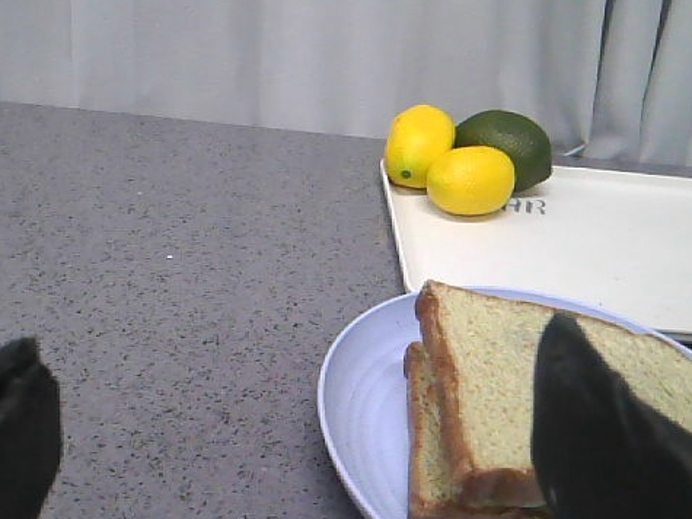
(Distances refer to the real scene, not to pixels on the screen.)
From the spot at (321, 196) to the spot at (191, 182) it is 10.9 cm.
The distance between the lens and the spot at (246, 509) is 31.0 cm.
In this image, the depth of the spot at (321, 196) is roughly 59.9 cm.
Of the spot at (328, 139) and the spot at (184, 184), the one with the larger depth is the spot at (328, 139).
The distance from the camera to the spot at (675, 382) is 33.0 cm.
